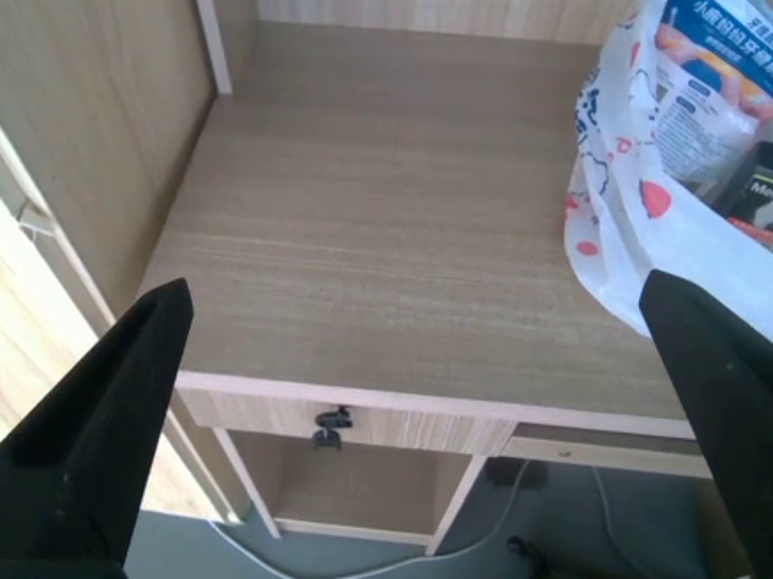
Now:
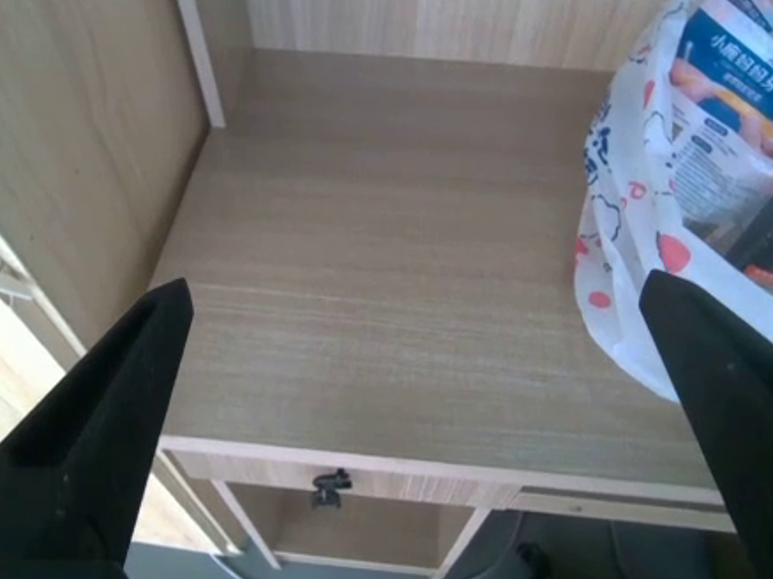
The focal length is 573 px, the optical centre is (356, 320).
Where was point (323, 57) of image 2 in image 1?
[326, 29]
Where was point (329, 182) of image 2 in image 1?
[331, 145]
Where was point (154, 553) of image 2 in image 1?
[156, 522]
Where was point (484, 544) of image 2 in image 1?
[479, 515]
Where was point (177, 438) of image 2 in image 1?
[187, 375]
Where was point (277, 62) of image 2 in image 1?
[282, 34]
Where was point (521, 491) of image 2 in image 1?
[514, 433]
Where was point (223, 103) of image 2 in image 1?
[230, 70]
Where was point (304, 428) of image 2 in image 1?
[308, 365]
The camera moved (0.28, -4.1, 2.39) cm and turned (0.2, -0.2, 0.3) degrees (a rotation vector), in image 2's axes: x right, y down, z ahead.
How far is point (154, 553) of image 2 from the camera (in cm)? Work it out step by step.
Same point in image 1: (156, 522)
Lens distortion: small
With the camera's turn undone = (156, 522) rotated by (-0.2, 0.2, -0.3) degrees = (159, 525)
Shift in y = 525 - 553 = -28 px
Pixels from centre = 525 - 320 = 205 px
Depth = (focal length × move down - pixels from centre × move ahead) / shift = (573 × (-4.1) - 205 × 2.39) / (-28) = (-2349.3 - 489.95) / (-28) = -2839.25 / (-28) = 101.4 cm
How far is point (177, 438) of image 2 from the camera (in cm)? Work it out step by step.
Same point in image 1: (187, 375)
Lens distortion: small
With the camera's turn undone = (187, 375) rotated by (-0.2, 0.2, -0.3) degrees = (189, 378)
Shift in y = 378 - 438 = -60 px
Pixels from centre = 378 - 320 = 58 px
Depth = (focal length × move down - pixels from centre × move ahead) / shift = (573 × (-4.1) - 58 × 2.39) / (-60) = (-2349.3 - 138.62) / (-60) = -2487.92 / (-60) = 41.5 cm
